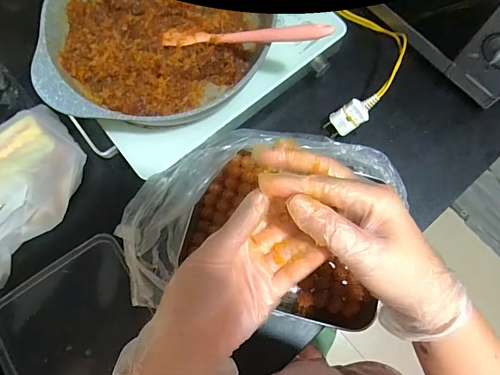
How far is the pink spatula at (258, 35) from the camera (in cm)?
43.4
